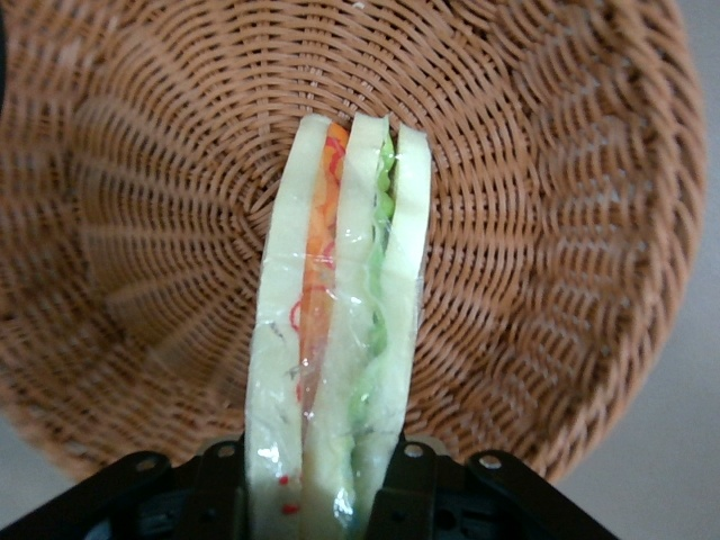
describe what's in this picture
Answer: A black gripper is holding a clear-wrapped sandwich with orange and green fillings over a round brown woven basket on a grey surface.
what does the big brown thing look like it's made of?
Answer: It looks like woven wicker or a rattan-style material.
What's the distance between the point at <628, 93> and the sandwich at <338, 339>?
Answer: approximately 122 mm
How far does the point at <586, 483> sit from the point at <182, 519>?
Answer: approximately 226 mm
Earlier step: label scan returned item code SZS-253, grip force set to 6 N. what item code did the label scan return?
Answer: The label scan returned item code SZS-253.
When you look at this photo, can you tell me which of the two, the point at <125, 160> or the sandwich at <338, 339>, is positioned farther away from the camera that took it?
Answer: the point at <125, 160>
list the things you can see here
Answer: A wrapped sandwich, a round woven basket, black gripper fingers and a grey surface.
